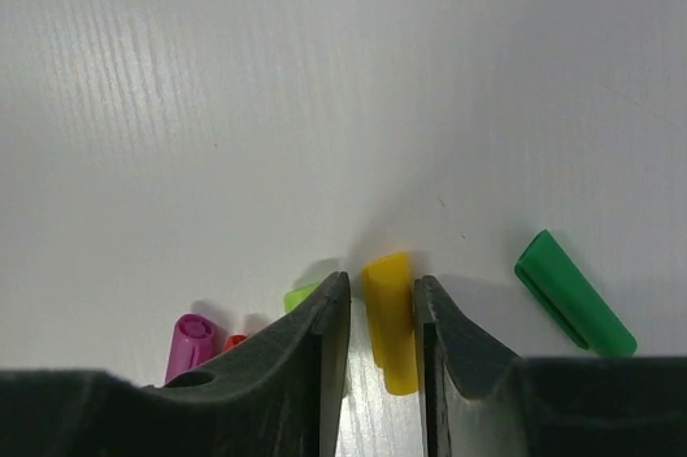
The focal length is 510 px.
(1) If you sort the green cap located at (546, 271) and the magenta cap located at (194, 331) by x ascending, which is at index 0, the magenta cap located at (194, 331) or the green cap located at (546, 271)?
Solution: the magenta cap
(2) Which vertical rule-of-thirds line is the magenta cap located at (194, 331) farther from: left or right?
Solution: right
